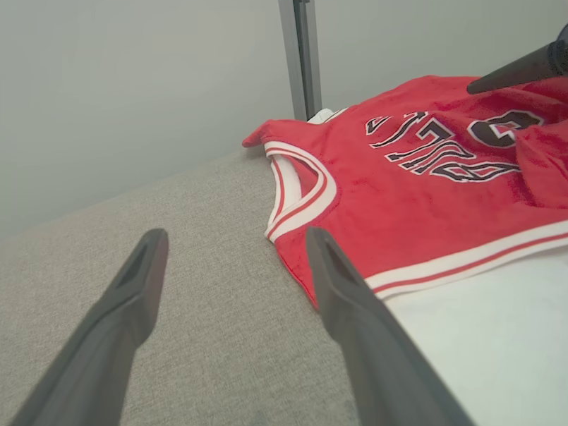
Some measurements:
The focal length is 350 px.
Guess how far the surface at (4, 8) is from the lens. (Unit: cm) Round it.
42 cm.
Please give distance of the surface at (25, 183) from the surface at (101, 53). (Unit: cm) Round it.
26 cm.
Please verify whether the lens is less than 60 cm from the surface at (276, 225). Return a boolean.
True
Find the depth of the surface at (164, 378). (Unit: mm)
189 mm.
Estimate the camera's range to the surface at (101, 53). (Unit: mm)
508 mm.
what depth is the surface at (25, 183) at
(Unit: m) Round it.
0.55 m.
